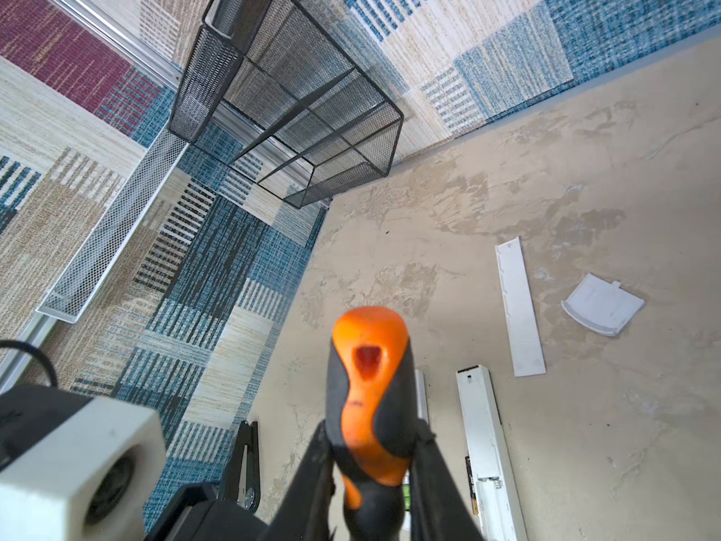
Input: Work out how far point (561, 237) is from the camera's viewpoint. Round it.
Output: The camera is 32 cm from point (561, 237).
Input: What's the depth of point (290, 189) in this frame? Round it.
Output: About 86 cm from the camera.
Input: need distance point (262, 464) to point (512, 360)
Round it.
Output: My estimate is 48 cm.
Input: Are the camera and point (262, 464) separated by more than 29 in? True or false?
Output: false
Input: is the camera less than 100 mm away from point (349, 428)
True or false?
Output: true
